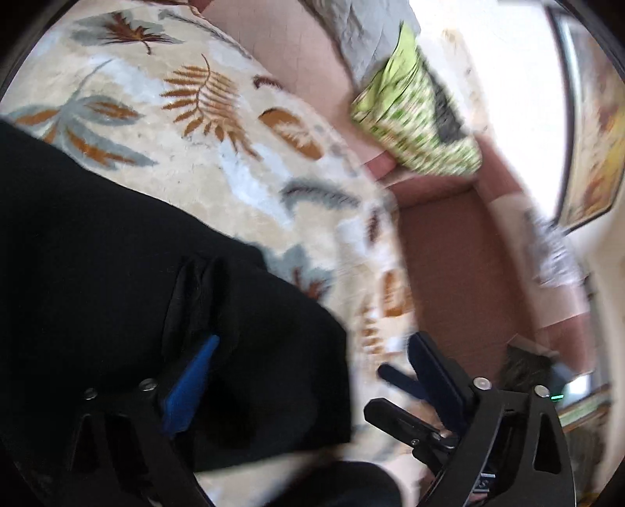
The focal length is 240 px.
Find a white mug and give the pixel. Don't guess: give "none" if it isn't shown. none
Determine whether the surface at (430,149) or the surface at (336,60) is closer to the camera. the surface at (336,60)
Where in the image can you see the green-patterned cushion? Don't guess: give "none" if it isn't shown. (418,113)
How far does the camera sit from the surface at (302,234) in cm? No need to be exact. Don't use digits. twenty-eight centimetres
